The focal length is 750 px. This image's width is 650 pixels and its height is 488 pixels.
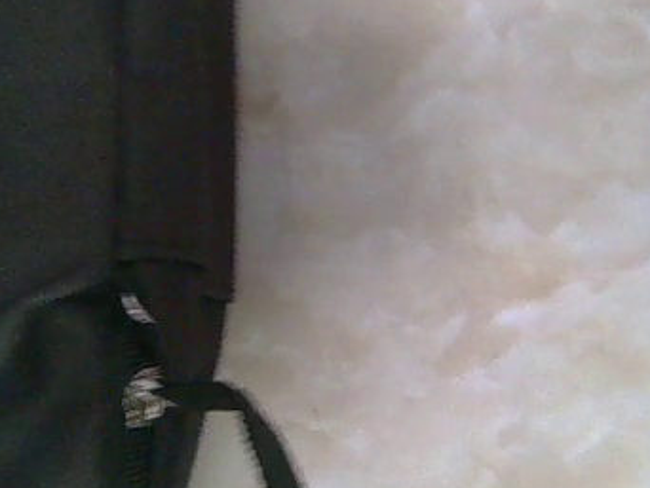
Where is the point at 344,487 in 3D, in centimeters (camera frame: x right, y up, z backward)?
(0.6, -7.8, -24.7)

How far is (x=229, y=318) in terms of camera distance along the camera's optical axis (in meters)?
0.261

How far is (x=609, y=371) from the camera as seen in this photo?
0.814 ft

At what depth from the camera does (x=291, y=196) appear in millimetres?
269

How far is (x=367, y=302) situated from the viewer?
0.259 metres

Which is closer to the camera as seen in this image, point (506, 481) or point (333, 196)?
point (506, 481)

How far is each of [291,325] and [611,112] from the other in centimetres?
13.6

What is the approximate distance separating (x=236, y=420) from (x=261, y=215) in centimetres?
7.1

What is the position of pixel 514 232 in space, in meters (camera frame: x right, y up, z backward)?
(0.065, 0.004, -0.260)

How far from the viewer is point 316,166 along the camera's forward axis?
0.270m

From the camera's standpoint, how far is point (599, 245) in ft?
0.842

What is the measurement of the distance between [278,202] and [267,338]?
49 mm

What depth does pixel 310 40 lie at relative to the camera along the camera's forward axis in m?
0.281

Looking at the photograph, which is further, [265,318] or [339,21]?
[339,21]

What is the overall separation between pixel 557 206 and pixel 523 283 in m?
0.030

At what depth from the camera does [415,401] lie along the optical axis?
25.1 centimetres

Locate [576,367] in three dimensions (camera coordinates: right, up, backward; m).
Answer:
(0.082, -0.040, -0.249)

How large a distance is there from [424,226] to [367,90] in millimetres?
56

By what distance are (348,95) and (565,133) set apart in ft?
0.259

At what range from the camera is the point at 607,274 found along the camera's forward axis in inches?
10.02

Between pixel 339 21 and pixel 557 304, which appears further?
pixel 339 21
